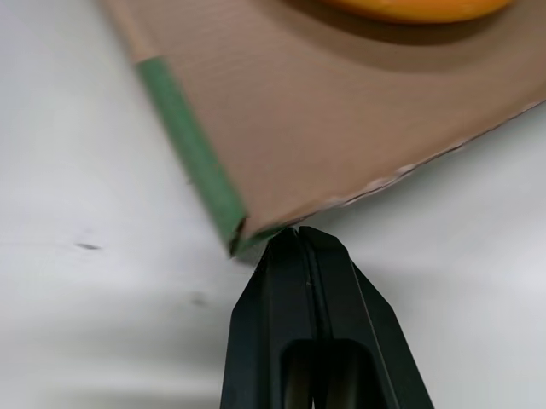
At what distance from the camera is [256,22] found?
0.361 ft

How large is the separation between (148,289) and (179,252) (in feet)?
0.047

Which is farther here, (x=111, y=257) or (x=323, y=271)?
(x=111, y=257)

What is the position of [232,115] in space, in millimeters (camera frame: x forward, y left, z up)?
(95, 11, 26)

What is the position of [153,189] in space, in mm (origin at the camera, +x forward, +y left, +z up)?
(100, 36, 5)

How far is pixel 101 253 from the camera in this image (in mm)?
99

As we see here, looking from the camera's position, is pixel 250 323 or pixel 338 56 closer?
pixel 250 323

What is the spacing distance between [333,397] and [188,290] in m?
0.053

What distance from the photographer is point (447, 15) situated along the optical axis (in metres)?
0.111

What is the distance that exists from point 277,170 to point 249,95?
1.08 inches

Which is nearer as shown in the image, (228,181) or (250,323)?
(250,323)

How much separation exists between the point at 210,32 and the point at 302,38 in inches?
1.20

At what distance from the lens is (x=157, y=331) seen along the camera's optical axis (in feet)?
0.319

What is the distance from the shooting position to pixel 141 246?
0.099m

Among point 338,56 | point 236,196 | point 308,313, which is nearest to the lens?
point 308,313

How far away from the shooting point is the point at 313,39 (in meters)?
0.111

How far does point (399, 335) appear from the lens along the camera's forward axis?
0.063 m

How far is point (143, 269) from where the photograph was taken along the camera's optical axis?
0.099 metres

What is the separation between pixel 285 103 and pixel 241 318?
2.51 inches

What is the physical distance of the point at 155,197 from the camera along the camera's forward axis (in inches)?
3.92

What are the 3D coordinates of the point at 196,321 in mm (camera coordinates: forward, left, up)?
(98, 22, -34)

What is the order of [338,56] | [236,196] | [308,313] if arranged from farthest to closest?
[338,56] > [236,196] > [308,313]
